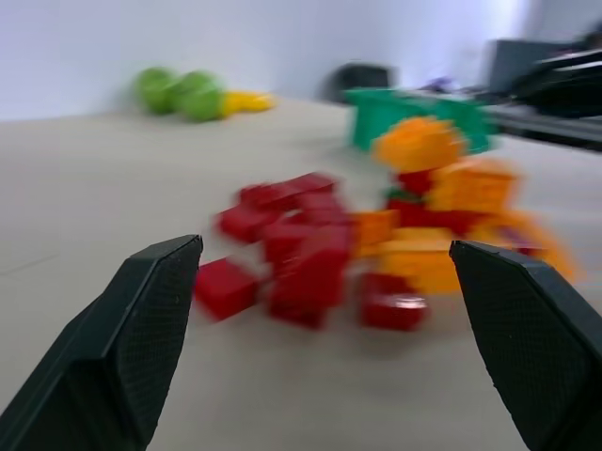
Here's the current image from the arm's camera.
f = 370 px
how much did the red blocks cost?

can't tell from a photo

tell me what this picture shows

a blurry view between two black gripper fingers of a pile of red and orange pieces on a light table, with some green and yellow things further back.

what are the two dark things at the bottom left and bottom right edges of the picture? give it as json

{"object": "gripper fingers"}

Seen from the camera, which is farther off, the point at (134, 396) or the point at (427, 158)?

The point at (427, 158) is deeper.

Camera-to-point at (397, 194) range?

I'd estimate 25.0 centimetres.

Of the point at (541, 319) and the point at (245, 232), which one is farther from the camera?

The point at (245, 232), I'd say.

